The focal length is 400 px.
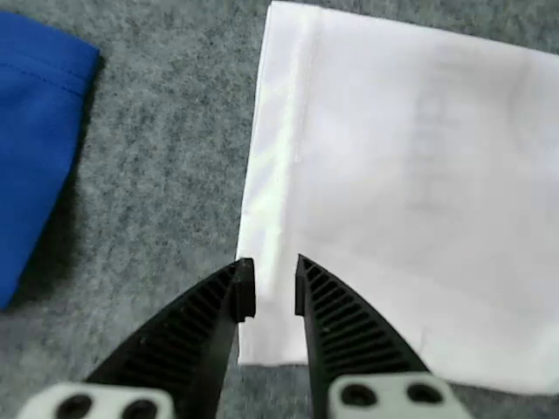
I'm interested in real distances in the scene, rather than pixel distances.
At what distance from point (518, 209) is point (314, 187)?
0.278ft

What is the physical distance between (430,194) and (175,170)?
0.341ft

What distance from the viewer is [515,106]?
16.2 centimetres

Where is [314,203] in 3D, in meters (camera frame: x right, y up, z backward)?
(0.019, 0.000, -0.162)

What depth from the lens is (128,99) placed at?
154 millimetres

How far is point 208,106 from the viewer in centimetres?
15.5

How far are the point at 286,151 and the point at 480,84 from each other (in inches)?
3.23

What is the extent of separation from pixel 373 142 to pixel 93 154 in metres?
0.11

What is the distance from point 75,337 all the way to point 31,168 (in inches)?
2.90

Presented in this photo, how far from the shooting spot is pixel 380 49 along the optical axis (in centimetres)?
15.5

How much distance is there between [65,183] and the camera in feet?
0.52

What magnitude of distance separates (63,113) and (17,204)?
1.45 inches

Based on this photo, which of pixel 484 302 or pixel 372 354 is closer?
pixel 372 354

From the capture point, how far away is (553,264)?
16.8 centimetres

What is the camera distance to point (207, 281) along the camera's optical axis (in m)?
0.11

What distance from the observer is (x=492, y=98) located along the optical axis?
0.16 meters

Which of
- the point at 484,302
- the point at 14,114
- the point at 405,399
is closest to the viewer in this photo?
the point at 405,399

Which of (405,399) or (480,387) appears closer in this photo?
(405,399)

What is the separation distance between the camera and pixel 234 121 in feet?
0.51

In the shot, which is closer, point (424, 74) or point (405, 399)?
point (405, 399)

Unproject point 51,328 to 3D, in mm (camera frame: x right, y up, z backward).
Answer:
(-92, -52, -169)

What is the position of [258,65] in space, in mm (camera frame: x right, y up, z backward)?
(-4, 54, -153)

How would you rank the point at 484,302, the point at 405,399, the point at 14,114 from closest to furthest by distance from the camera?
the point at 405,399 → the point at 14,114 → the point at 484,302
